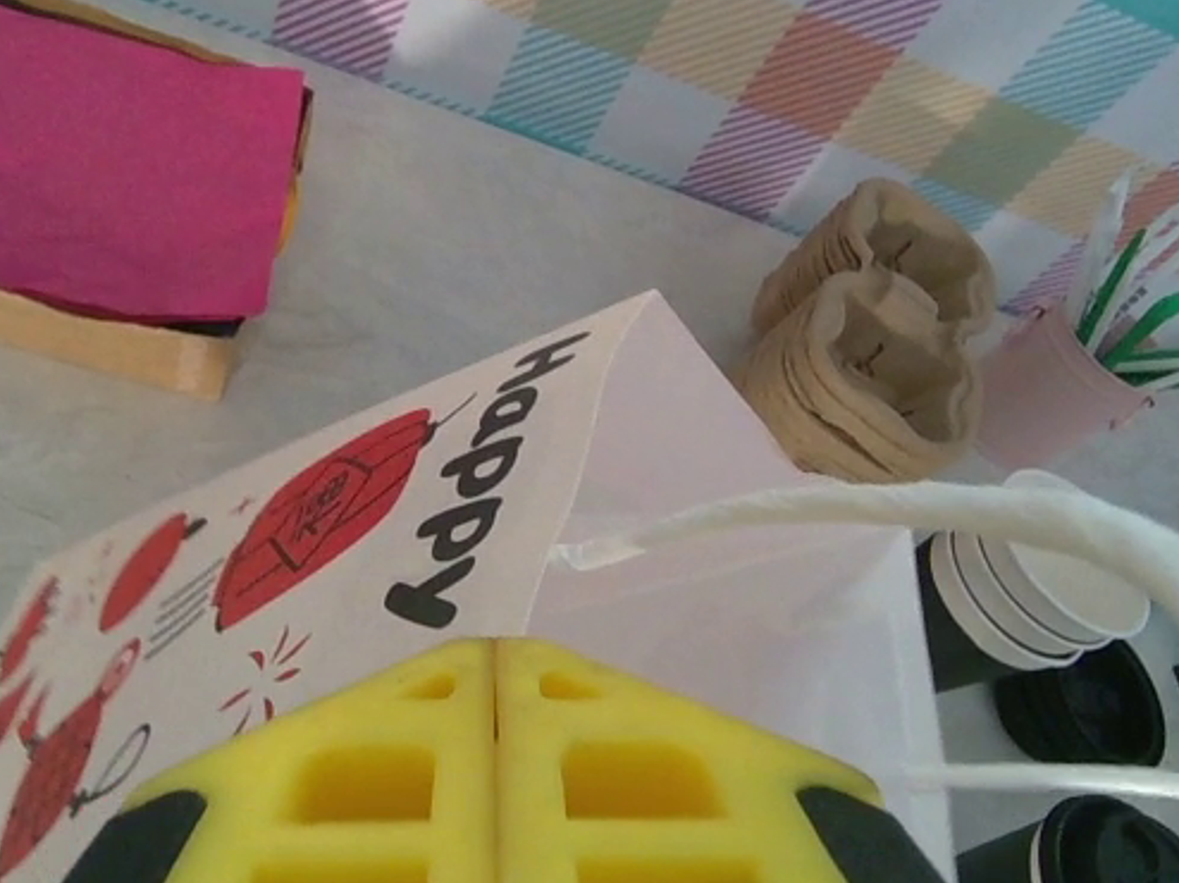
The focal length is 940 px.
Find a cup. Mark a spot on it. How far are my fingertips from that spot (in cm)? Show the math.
Where the fingertips would meet: pixel (498, 692), depth ≈ 9.3 cm
Cup: pixel (1046, 394), depth ≈ 66.2 cm
Ahead = object depth - fingertip depth = 66.2 - 9.3 = 56.9 cm
Right of the fingertips ≈ 39.5 cm
Down from the fingertips ≈ 0.6 cm
Total distance = sqrt(ahead^2 + right^2 + down^2) = sqrt(56.9^2 + 39.5^2 + 0.6^2) = 69.3 cm
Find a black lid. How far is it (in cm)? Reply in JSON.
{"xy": [1106, 853], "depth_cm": 38.7}
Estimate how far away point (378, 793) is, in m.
0.072
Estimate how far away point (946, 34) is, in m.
0.676
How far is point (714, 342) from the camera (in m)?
0.676
